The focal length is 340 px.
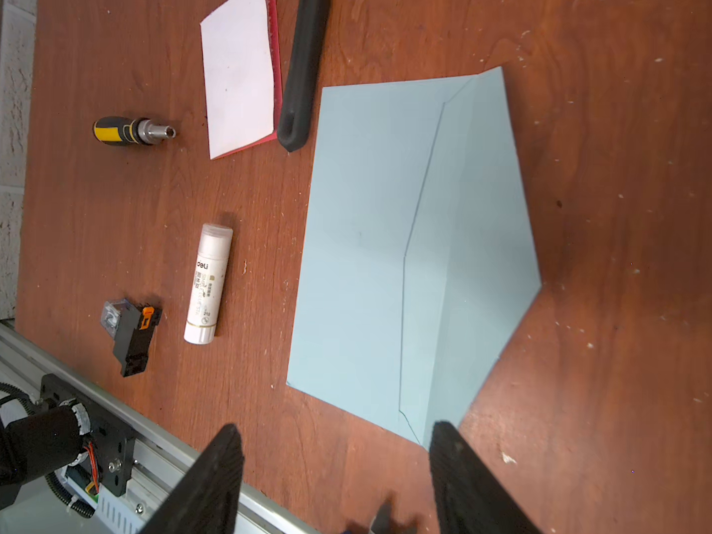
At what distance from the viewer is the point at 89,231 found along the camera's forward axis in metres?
0.403

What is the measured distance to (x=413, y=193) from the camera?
0.225m

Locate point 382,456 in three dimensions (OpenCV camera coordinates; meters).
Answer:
(0.017, 0.123, 0.241)

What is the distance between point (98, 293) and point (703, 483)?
1.738 feet

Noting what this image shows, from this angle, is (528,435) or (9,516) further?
(9,516)

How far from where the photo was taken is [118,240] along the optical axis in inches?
14.75

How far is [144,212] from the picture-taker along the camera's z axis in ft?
1.156

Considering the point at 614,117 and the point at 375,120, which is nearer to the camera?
the point at 614,117

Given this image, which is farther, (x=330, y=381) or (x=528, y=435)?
(x=330, y=381)

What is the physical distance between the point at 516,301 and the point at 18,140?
2.514ft

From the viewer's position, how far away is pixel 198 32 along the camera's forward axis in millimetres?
311

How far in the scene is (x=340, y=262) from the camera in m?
0.250

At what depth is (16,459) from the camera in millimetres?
317

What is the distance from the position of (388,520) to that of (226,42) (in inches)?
15.01

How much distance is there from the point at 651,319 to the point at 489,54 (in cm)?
16.1

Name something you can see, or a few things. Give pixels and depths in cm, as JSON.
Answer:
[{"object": "letter", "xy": [239, 72], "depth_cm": 28.3}, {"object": "envelope", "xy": [358, 249], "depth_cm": 24.3}]

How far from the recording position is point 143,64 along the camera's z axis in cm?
35.0

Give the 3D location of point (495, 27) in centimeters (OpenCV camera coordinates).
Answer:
(8.3, -13.5, 20.1)
